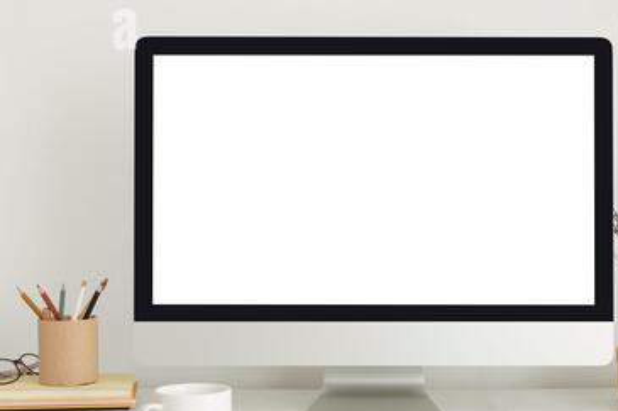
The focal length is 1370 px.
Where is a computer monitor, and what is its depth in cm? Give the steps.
Location: (375, 207)
Opposite edges: (137, 207), (608, 210)
Apparent size = sqrt((608 - 137)**2 + (210 - 207)**2) = 471 px
Physical size ~ 60.2 cm
Depth = focal length * physical size / apparent size = 1370 * 60.2 / 471 = 175.1 cm
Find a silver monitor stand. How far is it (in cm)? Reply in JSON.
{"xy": [373, 398], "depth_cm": 185.7}
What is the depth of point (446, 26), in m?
2.038
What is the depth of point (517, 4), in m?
2.038
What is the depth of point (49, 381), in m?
1.837
